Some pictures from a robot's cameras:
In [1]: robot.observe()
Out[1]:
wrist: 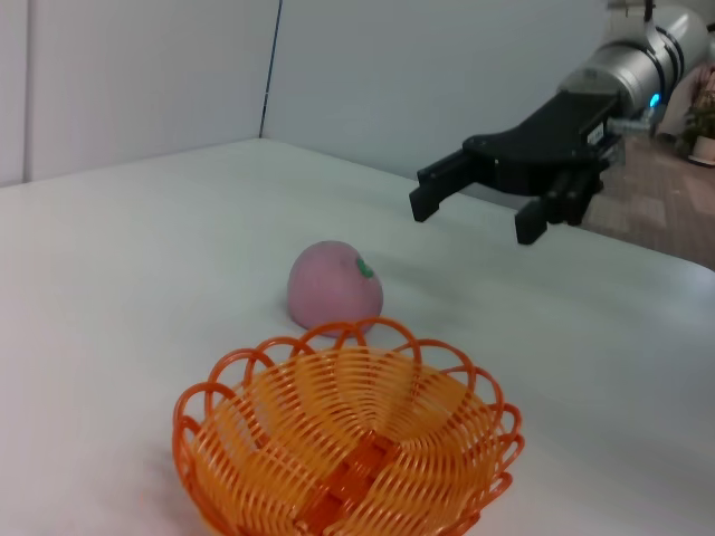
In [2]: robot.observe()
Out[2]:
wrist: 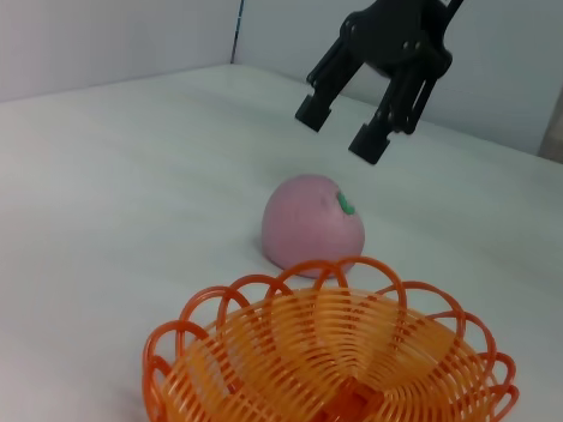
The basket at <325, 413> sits 29.7 centimeters from the camera.
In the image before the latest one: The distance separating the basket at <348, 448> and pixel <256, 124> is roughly 63.5 centimeters.
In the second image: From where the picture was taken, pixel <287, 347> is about 31.6 centimeters away.
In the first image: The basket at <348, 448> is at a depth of 30.8 centimeters.
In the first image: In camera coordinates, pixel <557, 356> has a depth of 45.6 centimeters.
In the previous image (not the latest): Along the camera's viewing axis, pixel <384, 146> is 85.9 centimeters out.
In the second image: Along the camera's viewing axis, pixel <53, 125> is 56.2 centimeters out.
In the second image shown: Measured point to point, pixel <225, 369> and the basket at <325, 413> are 4.6 centimeters apart.
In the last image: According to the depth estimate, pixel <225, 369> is 28.6 centimeters from the camera.
